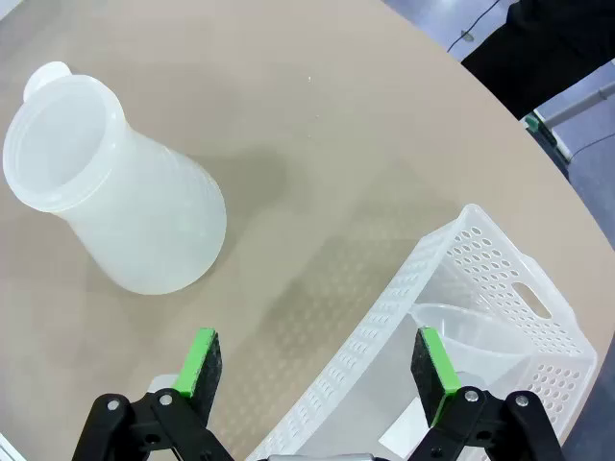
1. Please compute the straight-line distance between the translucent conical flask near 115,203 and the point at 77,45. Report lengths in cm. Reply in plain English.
Roughly 27.6 cm.
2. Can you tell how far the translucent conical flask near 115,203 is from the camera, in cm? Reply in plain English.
11.2 cm from the camera.
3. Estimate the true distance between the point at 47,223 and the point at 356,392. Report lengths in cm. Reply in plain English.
It's about 29.2 cm.
